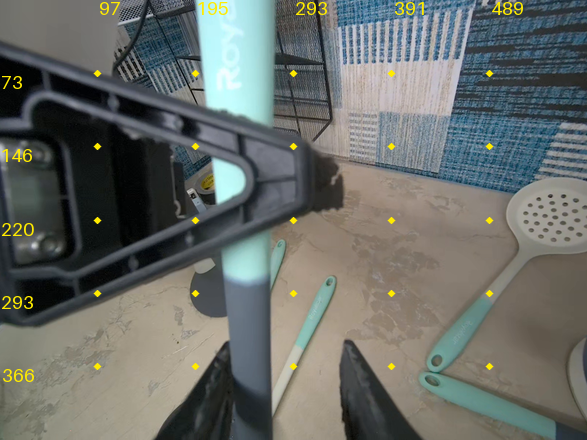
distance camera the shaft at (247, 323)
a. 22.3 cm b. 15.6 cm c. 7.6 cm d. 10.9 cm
c. 7.6 cm

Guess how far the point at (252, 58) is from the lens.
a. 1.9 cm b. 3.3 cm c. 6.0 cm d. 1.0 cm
c. 6.0 cm

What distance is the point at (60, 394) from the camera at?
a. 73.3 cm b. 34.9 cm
b. 34.9 cm

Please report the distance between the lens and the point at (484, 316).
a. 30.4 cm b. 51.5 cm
a. 30.4 cm

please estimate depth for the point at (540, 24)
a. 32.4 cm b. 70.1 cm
a. 32.4 cm

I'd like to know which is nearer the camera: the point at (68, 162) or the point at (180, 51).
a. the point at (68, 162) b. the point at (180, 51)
a. the point at (68, 162)

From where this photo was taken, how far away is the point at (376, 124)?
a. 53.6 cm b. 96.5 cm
a. 53.6 cm

